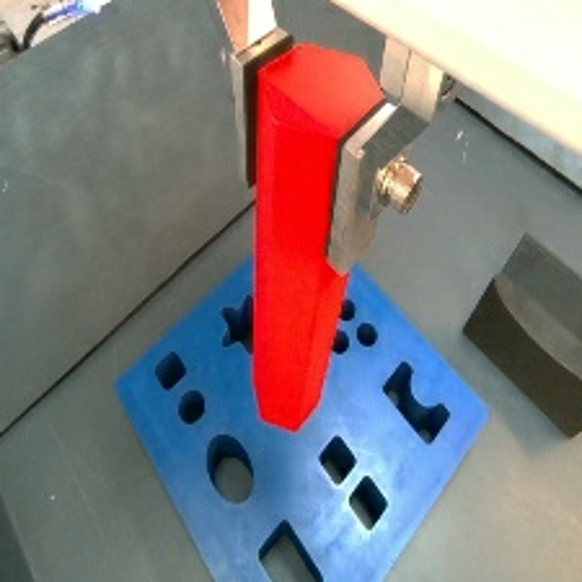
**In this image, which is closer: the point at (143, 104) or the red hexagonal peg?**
red hexagonal peg

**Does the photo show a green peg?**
no

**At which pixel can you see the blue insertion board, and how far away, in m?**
(391, 459), 0.32 meters

